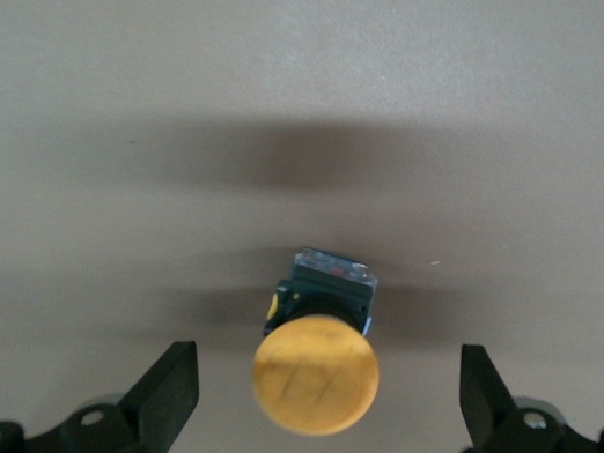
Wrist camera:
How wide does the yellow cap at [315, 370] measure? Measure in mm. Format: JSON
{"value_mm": 38}
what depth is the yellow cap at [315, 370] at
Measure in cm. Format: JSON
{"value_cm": 13.2}
